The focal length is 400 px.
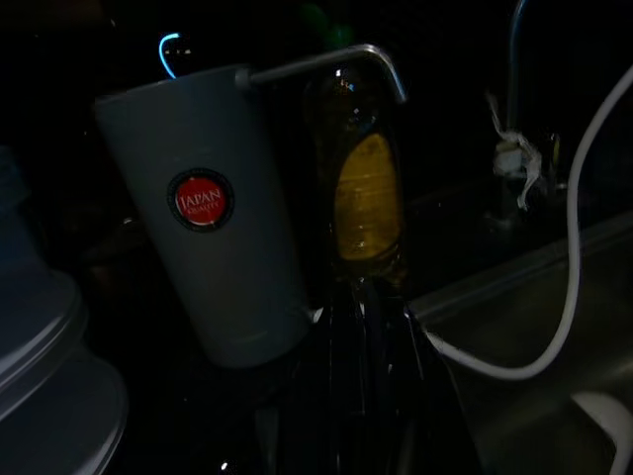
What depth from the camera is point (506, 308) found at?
455 mm

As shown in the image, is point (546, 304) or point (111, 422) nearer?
point (111, 422)

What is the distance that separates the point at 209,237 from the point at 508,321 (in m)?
0.36

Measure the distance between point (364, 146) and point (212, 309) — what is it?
20.9cm

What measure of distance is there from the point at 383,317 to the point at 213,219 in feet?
0.75

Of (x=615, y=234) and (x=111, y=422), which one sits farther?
(x=615, y=234)

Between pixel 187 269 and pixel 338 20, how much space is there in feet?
0.80

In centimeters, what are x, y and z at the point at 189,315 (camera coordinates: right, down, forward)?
(-11.6, 7.0, 35.1)

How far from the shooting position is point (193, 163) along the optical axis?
275mm

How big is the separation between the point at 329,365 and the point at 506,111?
0.47m

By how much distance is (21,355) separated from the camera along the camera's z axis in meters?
0.22

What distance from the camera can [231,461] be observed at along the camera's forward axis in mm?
268

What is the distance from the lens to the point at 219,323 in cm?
33.5

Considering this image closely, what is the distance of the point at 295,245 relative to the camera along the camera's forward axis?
0.35m

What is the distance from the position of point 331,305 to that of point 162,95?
22.3 centimetres

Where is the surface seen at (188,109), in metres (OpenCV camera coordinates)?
(-0.088, -0.084, 0.263)

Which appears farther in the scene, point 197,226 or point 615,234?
point 615,234

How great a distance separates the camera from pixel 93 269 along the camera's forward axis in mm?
426

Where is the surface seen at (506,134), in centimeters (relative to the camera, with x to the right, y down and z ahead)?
(21.9, -12.0, 46.6)

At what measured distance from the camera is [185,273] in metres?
0.32

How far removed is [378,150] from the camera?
399 mm
